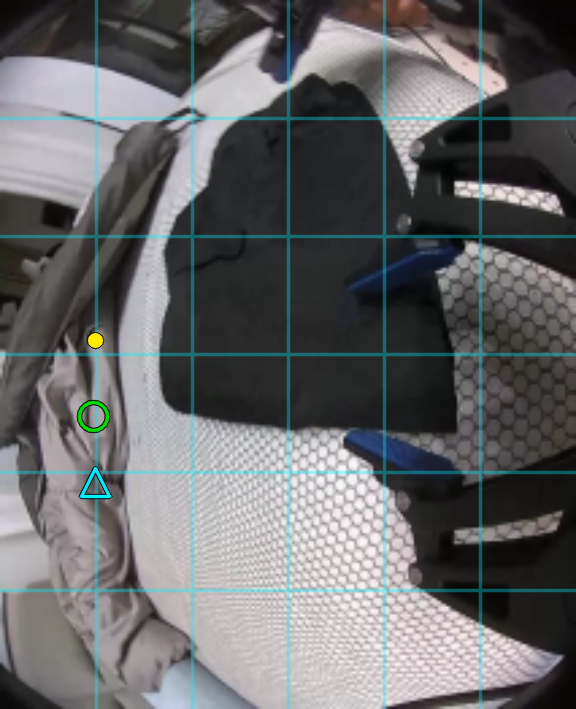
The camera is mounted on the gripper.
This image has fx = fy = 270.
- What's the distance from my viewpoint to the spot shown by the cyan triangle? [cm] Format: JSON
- {"value_cm": 47.9}
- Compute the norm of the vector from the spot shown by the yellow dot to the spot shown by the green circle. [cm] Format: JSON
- {"value_cm": 17.2}
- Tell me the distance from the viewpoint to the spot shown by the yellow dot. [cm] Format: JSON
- {"value_cm": 50.7}
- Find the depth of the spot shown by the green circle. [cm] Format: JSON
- {"value_cm": 48.3}
